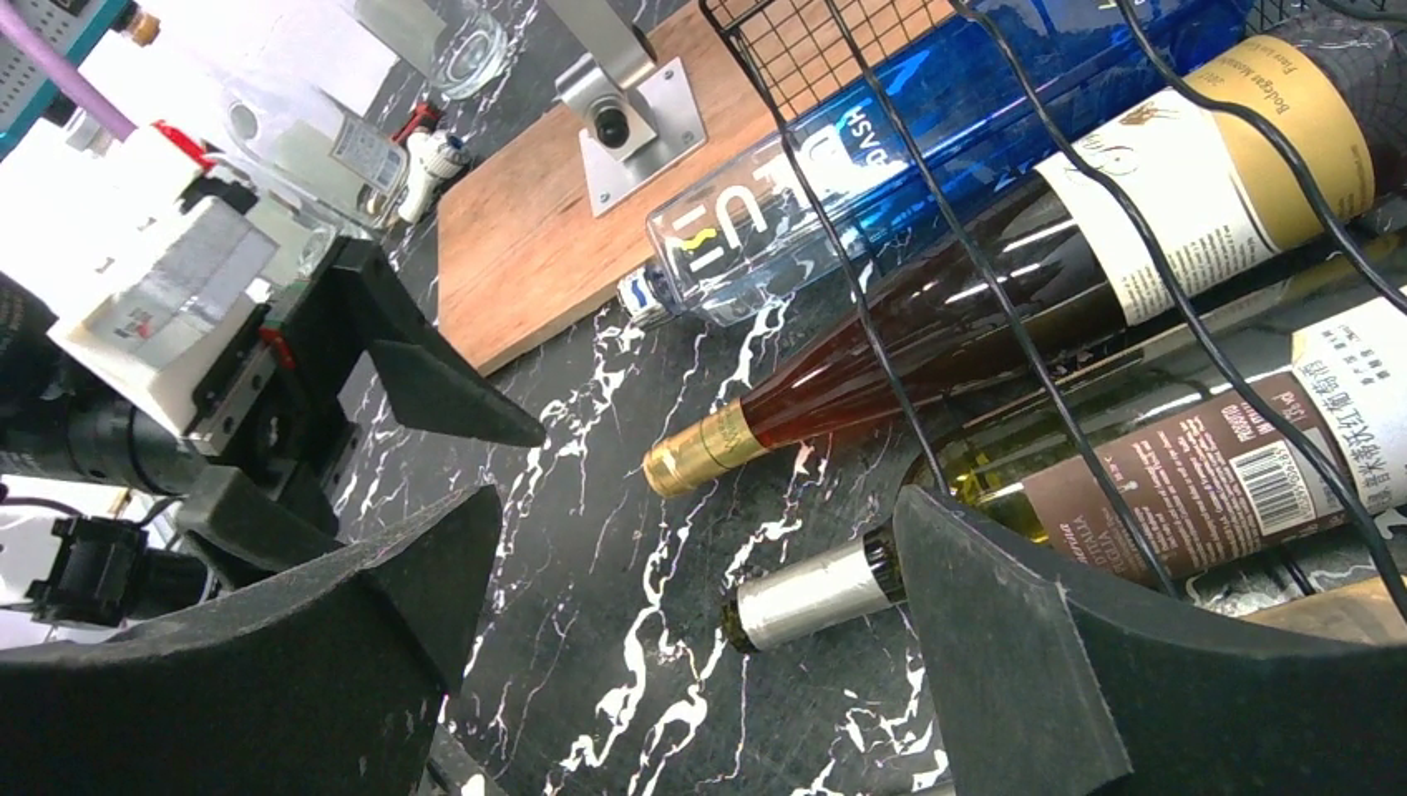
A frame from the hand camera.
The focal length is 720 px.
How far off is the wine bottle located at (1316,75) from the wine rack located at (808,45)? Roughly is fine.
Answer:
0.30 meters
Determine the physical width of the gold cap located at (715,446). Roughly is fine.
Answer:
0.03 meters
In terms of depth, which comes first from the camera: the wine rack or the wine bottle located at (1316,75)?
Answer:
the wine bottle
